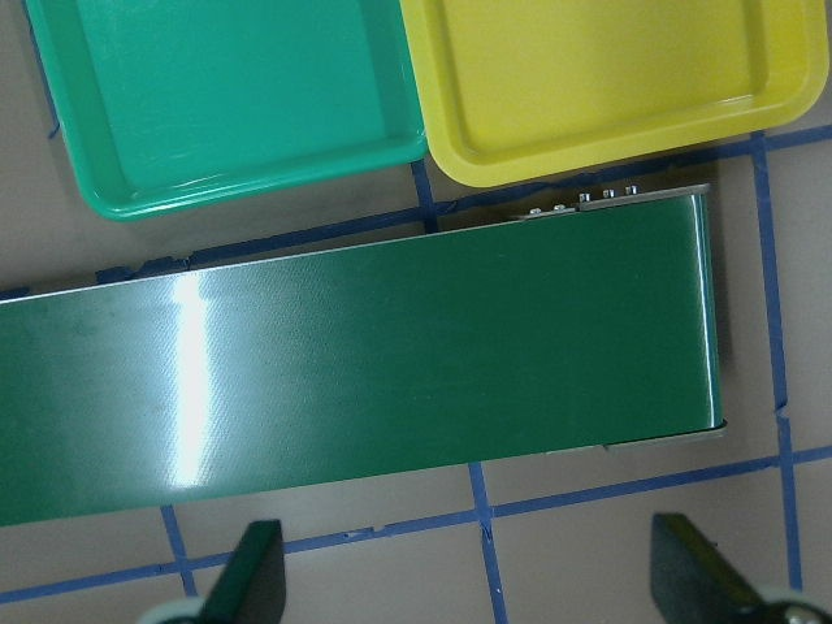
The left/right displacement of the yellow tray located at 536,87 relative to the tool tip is 0.069 metres to the right.
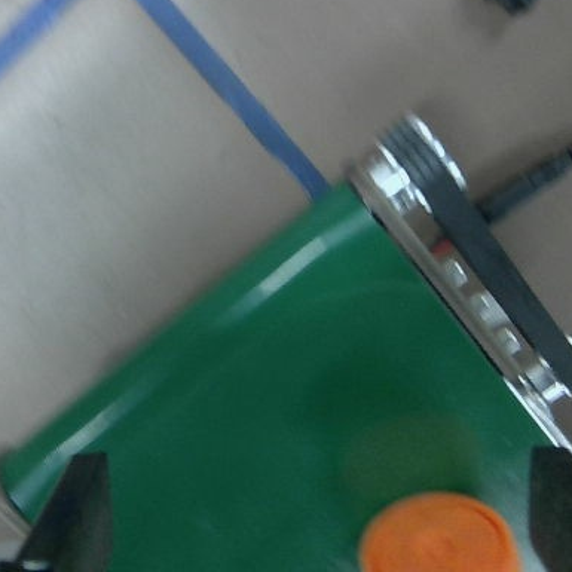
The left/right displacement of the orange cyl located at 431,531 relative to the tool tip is 0.044 metres to the right.
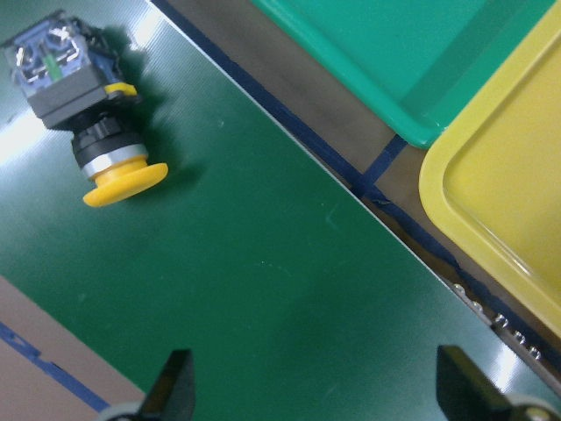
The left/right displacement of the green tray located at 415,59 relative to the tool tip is 0.073 metres to the right.
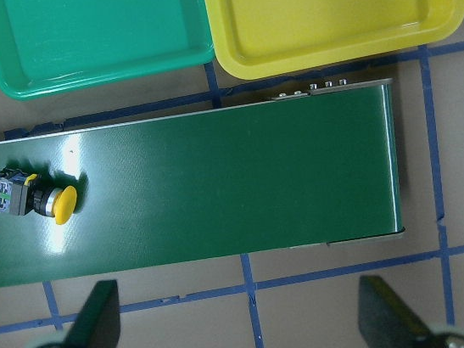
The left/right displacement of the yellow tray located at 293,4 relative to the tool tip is 0.082 metres to the right.
